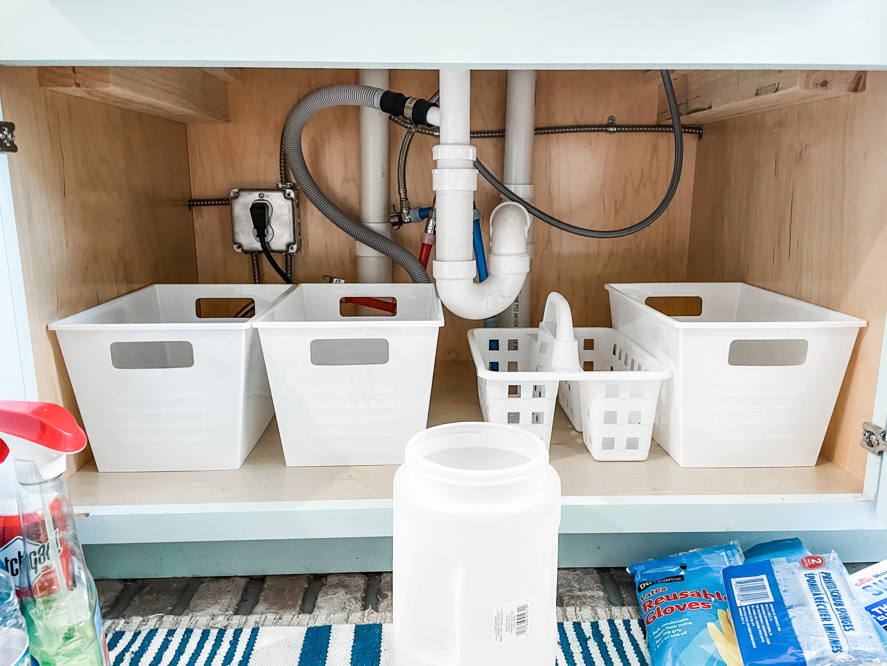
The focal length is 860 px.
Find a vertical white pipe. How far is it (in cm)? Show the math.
Position in the image: (520, 172)
Edge pixels: (518, 327), (521, 69)
Apparent size = √((521 − 518)² + (327 − 69)²) = 258 px
Actual size ≈ 37.7 cm
Depth = focal length × actual size ÷ apparent size = 860 × 37.7 ÷ 258 = 125.7 cm
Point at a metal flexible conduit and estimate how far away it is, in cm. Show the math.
Position in the image: (559, 129)
Edge pixels: (388, 118), (700, 129)
Apparent size = √((700 − 388)² + (129 − 118)²) = 312 px
Actual size ≈ 48.2 cm
Depth = focal length × actual size ÷ apparent size = 860 × 48.2 ÷ 312 = 132.9 cm
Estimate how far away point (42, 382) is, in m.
0.935
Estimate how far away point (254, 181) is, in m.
1.345
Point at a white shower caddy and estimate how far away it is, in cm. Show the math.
Position in the image: (582, 392)
Edge pixels: (468, 344), (655, 411)
Apparent size = √((655 − 468)² + (411 − 344)²) = 199 px
Actual size ≈ 24.0 cm
Depth = focal length × actual size ÷ apparent size = 860 × 24.0 ÷ 199 = 103.7 cm
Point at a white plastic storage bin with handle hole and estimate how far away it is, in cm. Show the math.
Position in the image: (739, 369)
Edge pixels: (611, 305), (829, 416)
Apparent size = √((829 − 611)² + (416 − 305)²) = 245 px
Actual size ≈ 28.9 cm
Depth = focal length × actual size ÷ apparent size = 860 × 28.9 ÷ 245 = 101.4 cm
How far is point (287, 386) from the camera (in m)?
0.989
